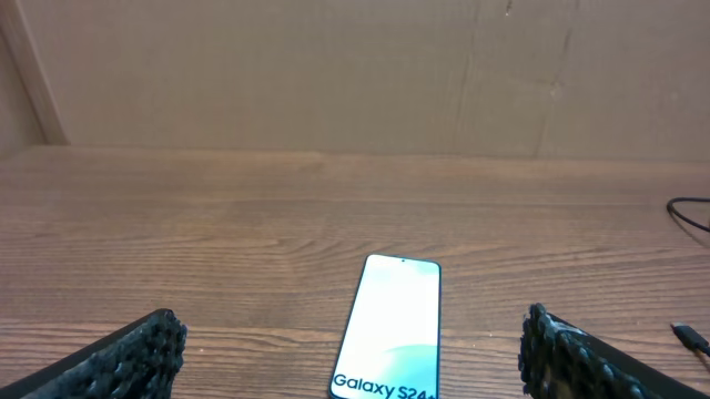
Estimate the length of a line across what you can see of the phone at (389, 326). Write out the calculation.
True size ≈ 7.4 cm
Opposite edges: (347, 326), (439, 328)
Size in pixels = √((439 - 347)² + (328 - 326)²) = 92 px
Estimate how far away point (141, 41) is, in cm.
54.1
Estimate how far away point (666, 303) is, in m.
0.331
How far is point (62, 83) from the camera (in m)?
0.572
